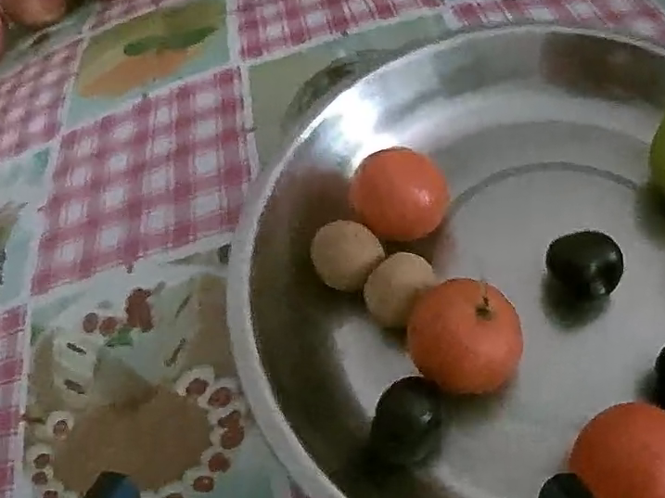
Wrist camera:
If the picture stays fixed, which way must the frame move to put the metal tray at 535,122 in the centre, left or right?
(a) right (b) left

a

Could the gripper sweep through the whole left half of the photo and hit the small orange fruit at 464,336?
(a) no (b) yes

a

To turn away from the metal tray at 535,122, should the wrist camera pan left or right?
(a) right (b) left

b

